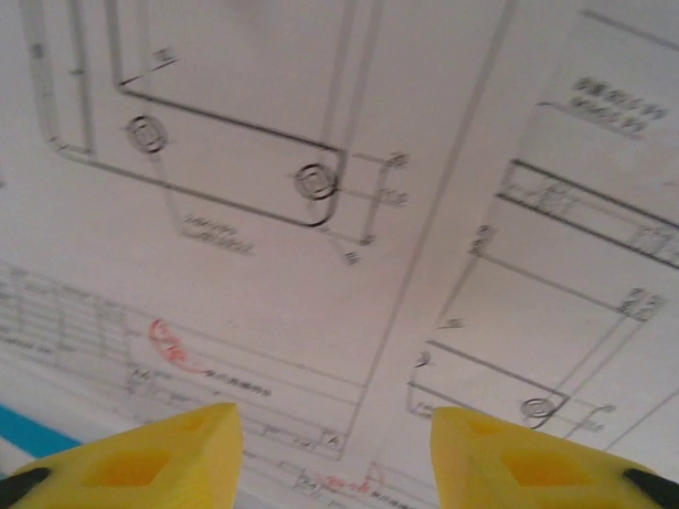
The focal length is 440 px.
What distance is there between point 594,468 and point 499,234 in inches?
1.80

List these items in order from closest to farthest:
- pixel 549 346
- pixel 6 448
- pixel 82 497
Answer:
pixel 82 497 < pixel 549 346 < pixel 6 448

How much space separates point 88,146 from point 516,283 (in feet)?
0.346

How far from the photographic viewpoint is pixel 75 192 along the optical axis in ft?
0.369

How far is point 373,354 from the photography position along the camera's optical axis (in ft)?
0.386

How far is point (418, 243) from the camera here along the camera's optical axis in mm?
97

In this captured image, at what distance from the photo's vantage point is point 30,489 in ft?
0.191

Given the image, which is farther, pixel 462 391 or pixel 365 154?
pixel 462 391

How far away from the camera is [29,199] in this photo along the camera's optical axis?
117 mm

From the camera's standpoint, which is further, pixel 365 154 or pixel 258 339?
pixel 258 339

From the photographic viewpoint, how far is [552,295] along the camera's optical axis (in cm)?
9.7

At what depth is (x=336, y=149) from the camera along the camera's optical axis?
9.0 cm

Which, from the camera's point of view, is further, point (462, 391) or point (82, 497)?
point (462, 391)

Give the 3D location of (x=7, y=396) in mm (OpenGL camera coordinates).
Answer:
(-138, -59, -177)

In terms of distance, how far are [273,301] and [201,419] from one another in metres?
0.040

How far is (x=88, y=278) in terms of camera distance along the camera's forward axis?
12.8 centimetres

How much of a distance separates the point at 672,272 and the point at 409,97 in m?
0.064

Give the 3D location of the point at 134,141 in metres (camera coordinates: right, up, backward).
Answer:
(-0.048, 0.026, -0.100)

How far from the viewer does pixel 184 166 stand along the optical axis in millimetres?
100

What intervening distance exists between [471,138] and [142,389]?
0.136 m

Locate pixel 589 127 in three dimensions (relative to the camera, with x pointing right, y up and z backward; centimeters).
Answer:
(4.5, 2.3, -7.8)

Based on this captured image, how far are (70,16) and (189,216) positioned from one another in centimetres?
4.8

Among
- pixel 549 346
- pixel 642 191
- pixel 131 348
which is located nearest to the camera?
pixel 642 191
